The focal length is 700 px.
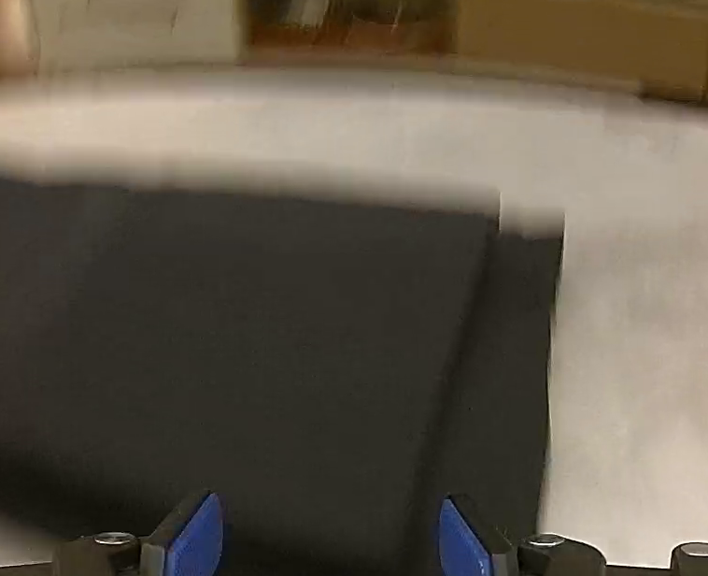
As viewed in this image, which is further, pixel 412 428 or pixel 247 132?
pixel 247 132

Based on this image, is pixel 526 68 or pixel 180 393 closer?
pixel 180 393

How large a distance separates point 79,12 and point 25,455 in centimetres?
168.4

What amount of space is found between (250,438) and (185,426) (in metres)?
0.02

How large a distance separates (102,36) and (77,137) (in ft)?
4.17

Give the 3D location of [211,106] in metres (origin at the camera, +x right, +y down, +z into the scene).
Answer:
(-0.117, -0.152, 0.558)

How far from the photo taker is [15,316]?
258mm

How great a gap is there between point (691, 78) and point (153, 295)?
1457mm

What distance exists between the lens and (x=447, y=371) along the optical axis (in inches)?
9.94

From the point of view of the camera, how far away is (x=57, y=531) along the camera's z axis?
215mm

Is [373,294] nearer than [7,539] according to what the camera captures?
No

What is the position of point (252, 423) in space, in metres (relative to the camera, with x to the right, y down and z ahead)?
(-0.034, 0.044, 0.227)

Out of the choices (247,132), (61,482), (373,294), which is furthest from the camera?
(247,132)

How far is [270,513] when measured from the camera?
0.654ft

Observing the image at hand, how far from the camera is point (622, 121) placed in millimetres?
517

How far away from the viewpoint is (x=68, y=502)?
0.21 metres

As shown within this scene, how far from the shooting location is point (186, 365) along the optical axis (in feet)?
0.80

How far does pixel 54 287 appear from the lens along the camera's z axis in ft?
0.89

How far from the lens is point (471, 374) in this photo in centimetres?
26.3

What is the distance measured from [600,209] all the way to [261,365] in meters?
0.26

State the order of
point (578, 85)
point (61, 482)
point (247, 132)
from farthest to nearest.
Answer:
1. point (578, 85)
2. point (247, 132)
3. point (61, 482)

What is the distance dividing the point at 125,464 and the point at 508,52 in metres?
1.44

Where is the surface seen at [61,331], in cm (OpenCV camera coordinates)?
(-11.3, 1.5, 25.3)
